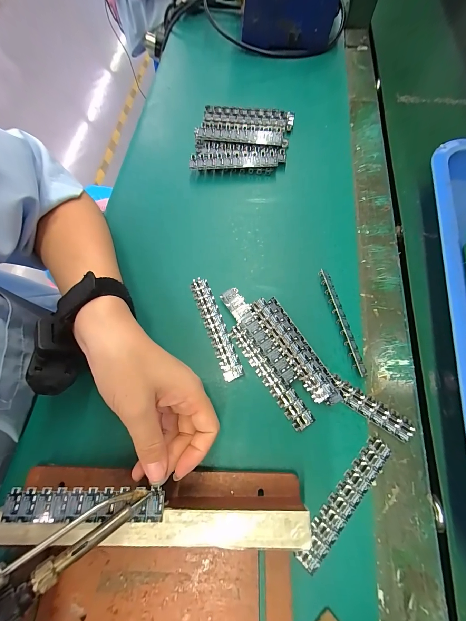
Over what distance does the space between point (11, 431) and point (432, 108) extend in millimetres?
644

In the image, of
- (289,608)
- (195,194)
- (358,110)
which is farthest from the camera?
(358,110)

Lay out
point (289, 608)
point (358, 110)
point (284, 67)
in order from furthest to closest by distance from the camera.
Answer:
point (284, 67) > point (358, 110) > point (289, 608)

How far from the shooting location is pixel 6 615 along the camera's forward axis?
123mm

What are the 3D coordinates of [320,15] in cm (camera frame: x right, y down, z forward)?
(14.1, -47.5, 41.4)

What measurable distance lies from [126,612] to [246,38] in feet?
2.370

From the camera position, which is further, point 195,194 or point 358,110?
point 358,110

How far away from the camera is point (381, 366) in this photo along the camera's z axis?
0.242 m

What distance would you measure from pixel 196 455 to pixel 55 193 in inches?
10.10

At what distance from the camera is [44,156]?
0.243 m

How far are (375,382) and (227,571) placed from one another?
0.621 ft

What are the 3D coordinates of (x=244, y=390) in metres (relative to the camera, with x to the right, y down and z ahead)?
(0.010, 0.074, 0.238)

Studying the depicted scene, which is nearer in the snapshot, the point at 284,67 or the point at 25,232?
the point at 25,232

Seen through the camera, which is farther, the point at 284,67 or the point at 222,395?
the point at 284,67

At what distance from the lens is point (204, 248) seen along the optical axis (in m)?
0.297

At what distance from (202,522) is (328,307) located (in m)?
0.206

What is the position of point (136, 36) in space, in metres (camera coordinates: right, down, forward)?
(-0.343, -0.971, 0.914)

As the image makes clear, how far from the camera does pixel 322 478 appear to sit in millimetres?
209

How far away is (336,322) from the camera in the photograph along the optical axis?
0.835 feet

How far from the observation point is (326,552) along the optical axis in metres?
0.191

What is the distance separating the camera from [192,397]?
0.607 feet

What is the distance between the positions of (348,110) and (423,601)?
20.93 inches

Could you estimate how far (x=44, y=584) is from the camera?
0.135m
